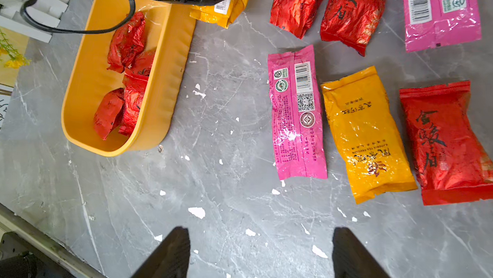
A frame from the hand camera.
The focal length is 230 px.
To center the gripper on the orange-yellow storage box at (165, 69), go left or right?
left
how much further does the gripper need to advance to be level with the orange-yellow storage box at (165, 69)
23.2 centimetres
